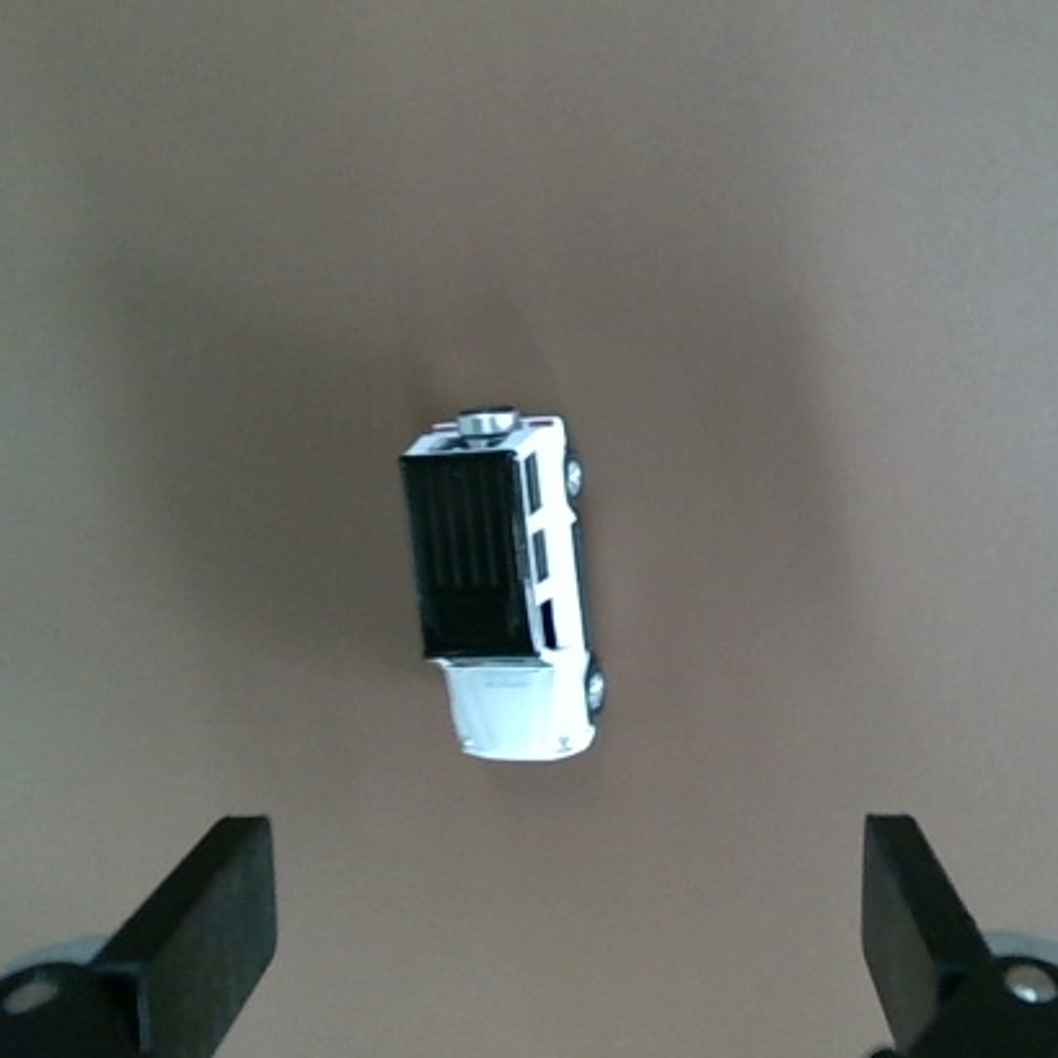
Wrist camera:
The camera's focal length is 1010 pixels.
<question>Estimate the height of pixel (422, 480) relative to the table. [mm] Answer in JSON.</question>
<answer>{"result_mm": 46}</answer>
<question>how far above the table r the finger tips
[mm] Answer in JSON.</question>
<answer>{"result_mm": 203}</answer>
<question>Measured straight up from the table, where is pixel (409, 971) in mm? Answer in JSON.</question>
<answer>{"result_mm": 0}</answer>
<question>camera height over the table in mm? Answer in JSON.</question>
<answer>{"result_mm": 348}</answer>
